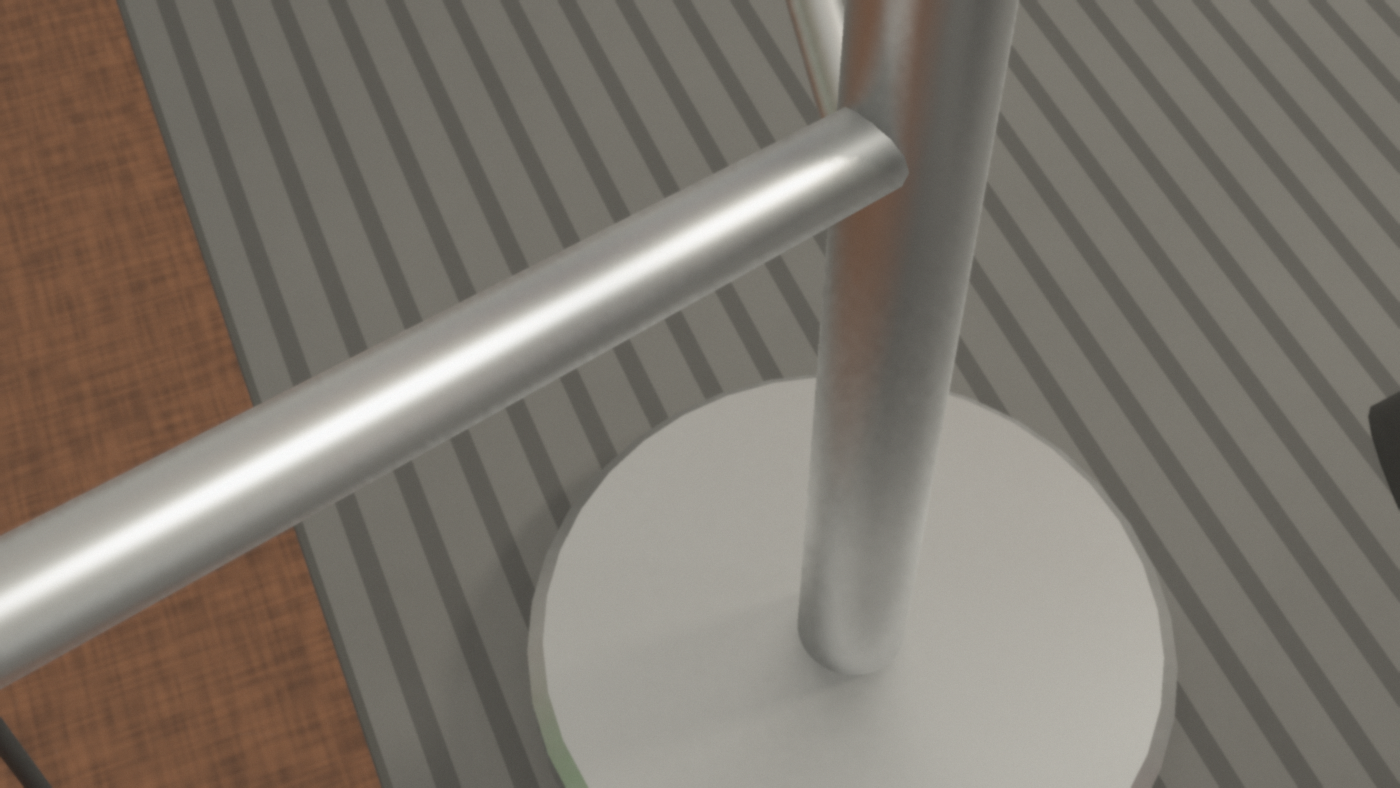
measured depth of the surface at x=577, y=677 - 32.2 centimeters
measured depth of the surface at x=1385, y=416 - 22.8 centimeters
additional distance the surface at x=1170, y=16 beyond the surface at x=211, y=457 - 27.5 centimeters
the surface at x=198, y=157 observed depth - 41.4 centimeters
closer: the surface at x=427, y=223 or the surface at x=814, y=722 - the surface at x=814, y=722
